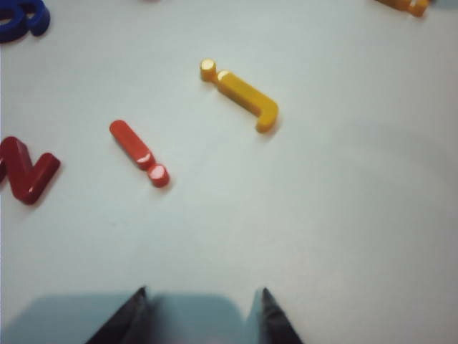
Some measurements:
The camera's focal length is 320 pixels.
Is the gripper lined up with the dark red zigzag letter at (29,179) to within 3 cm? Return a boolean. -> False
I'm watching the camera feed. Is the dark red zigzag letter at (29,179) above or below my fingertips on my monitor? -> Above.
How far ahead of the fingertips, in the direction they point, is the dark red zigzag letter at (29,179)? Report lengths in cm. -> 3.7 cm.
